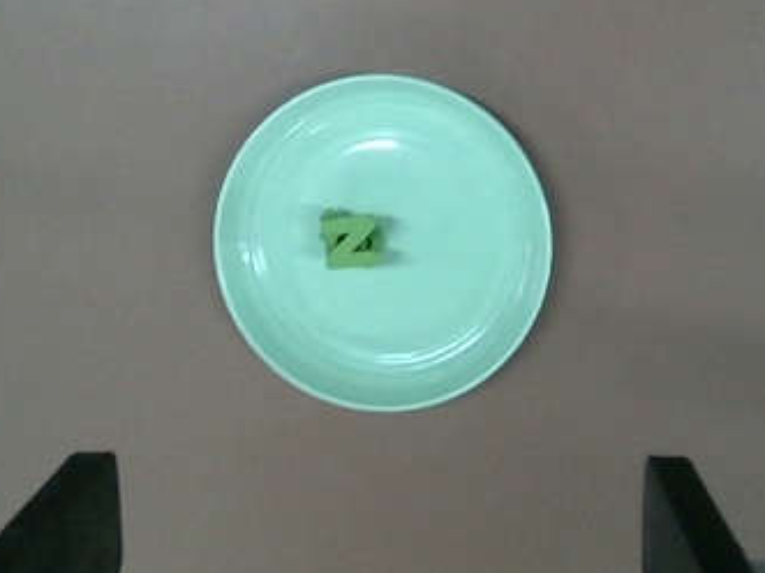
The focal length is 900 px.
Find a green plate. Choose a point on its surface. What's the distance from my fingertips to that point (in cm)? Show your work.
Where the fingertips would meet: at (381, 507), depth ≈ 16.4 cm
Green plate: at (400, 333), depth ≈ 55.1 cm
Ahead = object depth − fingertip depth = 55.1 − 16.4 = 38.7 cm
Right of the fingertips ≈ -1.2 cm
Down from the fingertips ≈ 3.9 cm
Distance = √(ahead² + right² + down²) = √(38.7² + (-1.2)² + 3.9²) = 38.9 cm
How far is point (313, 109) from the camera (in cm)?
53.2
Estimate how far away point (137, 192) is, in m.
0.563
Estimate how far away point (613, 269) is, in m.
0.540
